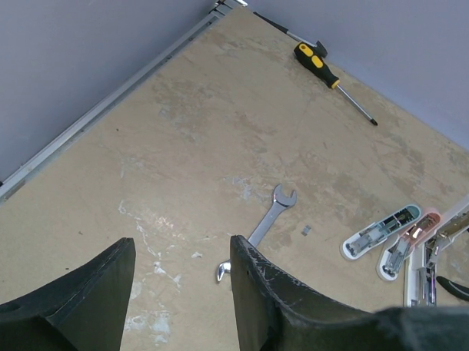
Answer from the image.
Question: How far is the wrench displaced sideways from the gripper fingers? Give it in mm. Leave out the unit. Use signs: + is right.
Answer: 121

